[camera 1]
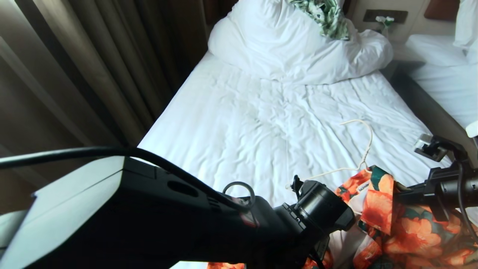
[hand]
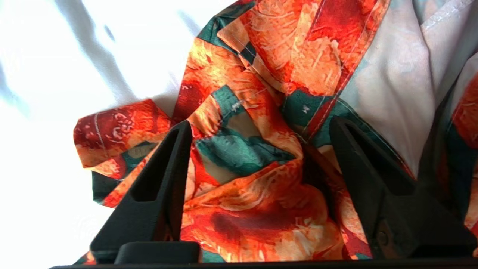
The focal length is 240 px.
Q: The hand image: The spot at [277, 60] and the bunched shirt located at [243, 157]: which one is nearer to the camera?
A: The bunched shirt located at [243, 157].
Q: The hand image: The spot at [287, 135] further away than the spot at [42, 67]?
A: No.
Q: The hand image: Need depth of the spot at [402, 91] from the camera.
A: About 13.6 cm.
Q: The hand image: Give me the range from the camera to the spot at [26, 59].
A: About 16.5 cm.
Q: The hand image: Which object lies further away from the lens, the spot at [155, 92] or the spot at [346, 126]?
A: The spot at [155, 92].
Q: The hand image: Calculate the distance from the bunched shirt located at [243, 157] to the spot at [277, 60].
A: About 7.1 cm.
